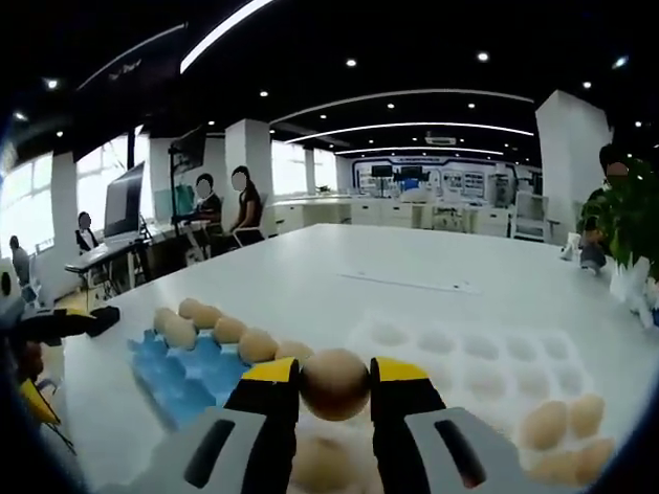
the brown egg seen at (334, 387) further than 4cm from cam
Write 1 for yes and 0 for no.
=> 1
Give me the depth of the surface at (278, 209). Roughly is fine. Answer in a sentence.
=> Seen from the camera, the surface at (278, 209) lies at a depth of 351cm.
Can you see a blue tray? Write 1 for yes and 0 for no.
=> 1
